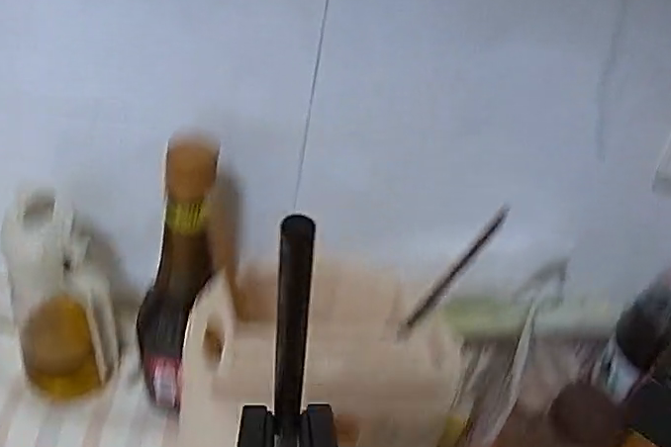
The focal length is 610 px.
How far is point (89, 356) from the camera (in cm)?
45.3
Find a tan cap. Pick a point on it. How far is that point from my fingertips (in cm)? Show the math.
Where the fingertips would meet: pixel (278, 422), depth ≈ 13.1 cm
Tan cap: pixel (190, 156), depth ≈ 34.5 cm
Ahead = object depth − fingertip depth = 34.5 − 13.1 = 21.4 cm
Right of the fingertips ≈ -5.1 cm
Down from the fingertips ≈ -9.7 cm
Straight-line distance = √(ahead² + right² + down²) = √(21.4² + (-5.1)² + (-9.7)²) = 24.0 cm
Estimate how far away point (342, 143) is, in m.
0.384
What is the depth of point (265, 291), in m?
0.323
